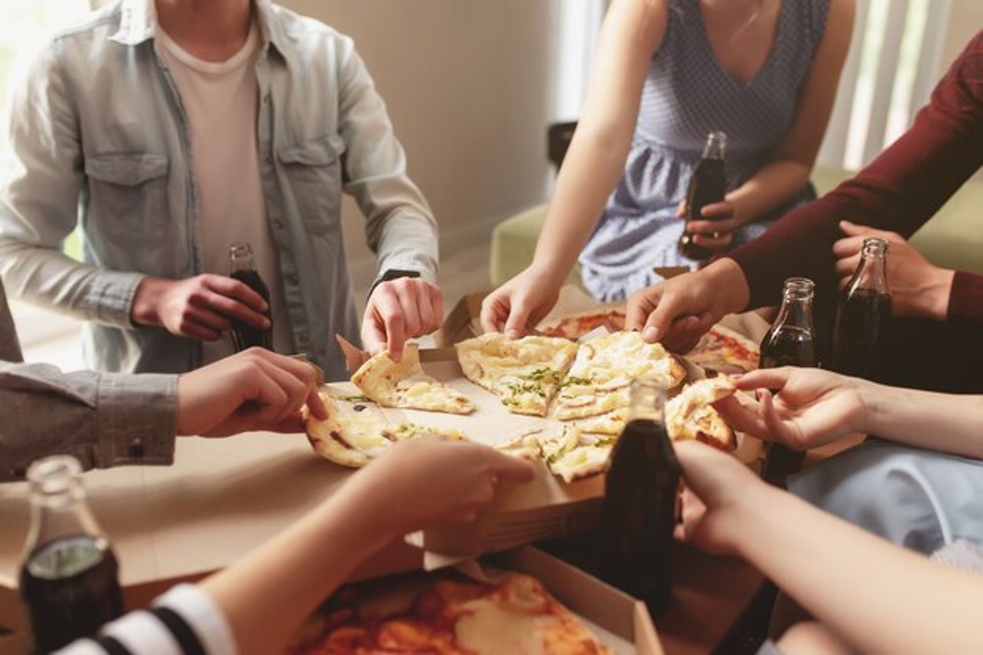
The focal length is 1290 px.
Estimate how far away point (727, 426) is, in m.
1.224
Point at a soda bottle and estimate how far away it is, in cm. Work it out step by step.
Position in the image: (643, 500)
Edges: (641, 599), (644, 379)
Size in the image = √((644 - 641)² + (599 - 379)²) = 220 px
Physical size ≈ 18.4 cm
Depth = focal length · physical size / size in the image = 1290 · 18.4 / 220 = 107.9 cm
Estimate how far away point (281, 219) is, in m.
1.771
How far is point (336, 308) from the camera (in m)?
1.882
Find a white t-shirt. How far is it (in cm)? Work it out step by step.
Position in the image: (226, 170)
Edges: (211, 63), (277, 349)
Size in the image = √((277 - 211)² + (349 - 63)²) = 294 px
Physical size ≈ 39.5 cm
Depth = focal length · physical size / size in the image = 1290 · 39.5 / 294 = 173.3 cm
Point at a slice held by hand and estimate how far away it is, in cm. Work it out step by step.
Position in the image: (407, 385)
Edges: (358, 369), (473, 407)
Size in the image = √((473 - 358)² + (407 - 369)²) = 121 px
Physical size ≈ 12.7 cm
Depth = focal length · physical size / size in the image = 1290 · 12.7 / 121 = 135.4 cm
